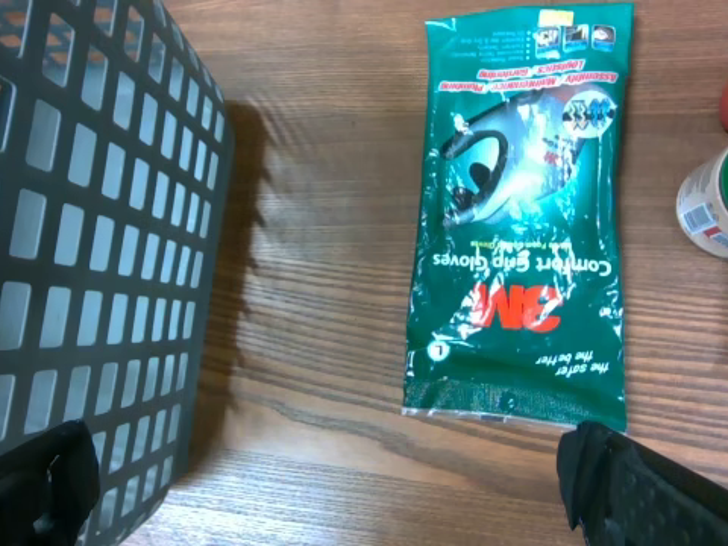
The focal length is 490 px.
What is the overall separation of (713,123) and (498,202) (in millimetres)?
151

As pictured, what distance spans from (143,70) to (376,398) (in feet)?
0.857

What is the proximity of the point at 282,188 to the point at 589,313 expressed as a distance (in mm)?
243

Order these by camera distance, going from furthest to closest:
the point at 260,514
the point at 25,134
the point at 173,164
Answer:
the point at 260,514 > the point at 173,164 > the point at 25,134

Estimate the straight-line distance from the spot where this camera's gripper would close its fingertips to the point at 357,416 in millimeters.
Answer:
280

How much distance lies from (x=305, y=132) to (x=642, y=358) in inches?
11.62

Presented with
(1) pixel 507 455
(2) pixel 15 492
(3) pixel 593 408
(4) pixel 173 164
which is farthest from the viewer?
(1) pixel 507 455

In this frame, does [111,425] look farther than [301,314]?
No

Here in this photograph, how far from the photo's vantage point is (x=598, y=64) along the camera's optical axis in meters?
0.341

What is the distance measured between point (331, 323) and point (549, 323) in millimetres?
154

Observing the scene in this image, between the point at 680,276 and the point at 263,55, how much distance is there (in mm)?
360

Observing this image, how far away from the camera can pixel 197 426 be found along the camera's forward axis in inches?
15.27

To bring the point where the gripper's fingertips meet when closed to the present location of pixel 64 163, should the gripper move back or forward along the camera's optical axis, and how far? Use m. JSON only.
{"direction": "forward", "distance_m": 0.106}

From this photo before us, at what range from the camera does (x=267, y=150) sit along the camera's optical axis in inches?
15.93

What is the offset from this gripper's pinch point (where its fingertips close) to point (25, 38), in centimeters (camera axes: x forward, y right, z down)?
(7.7, -11.7, -12.0)

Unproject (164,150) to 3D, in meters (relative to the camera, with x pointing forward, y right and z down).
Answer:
(0.282, -0.117, -0.072)

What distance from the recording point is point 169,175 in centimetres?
29.1

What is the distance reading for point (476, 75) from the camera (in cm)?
36.0

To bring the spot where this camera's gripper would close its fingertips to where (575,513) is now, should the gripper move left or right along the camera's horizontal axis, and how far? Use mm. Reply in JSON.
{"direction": "right", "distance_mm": 48}

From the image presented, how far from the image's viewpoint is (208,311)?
0.397 m

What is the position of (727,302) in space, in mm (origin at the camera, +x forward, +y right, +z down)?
(329, 234, 19)

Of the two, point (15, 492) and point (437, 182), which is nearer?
point (15, 492)

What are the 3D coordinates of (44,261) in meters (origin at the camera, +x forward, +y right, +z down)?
(0.194, -0.132, -0.005)

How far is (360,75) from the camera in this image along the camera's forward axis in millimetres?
397

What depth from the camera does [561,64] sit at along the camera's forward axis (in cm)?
34.7

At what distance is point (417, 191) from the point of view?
377mm

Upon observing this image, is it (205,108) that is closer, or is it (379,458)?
(205,108)
